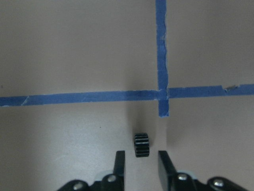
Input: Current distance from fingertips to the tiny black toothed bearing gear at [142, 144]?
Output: 0.016 m.
